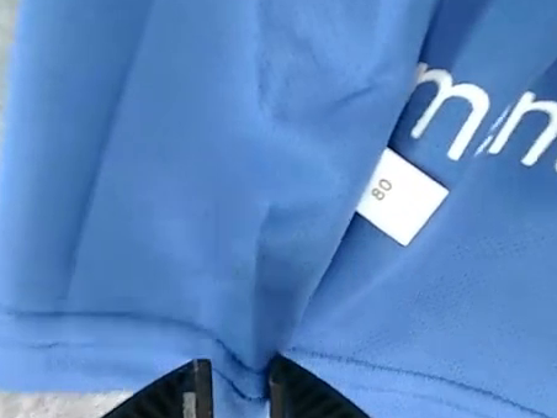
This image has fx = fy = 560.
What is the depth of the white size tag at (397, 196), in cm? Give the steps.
True size ≈ 1.5 cm
Opposite edges: (377, 226), (418, 169)
Apparent size = √((418 − 377)² + (226 − 169)²) = 70 px
Depth = focal length × true size ÷ apparent size = 560 × 1.5 ÷ 70 = 12.0 cm
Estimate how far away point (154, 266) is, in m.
0.136
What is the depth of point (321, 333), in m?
0.142
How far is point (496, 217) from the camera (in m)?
0.132
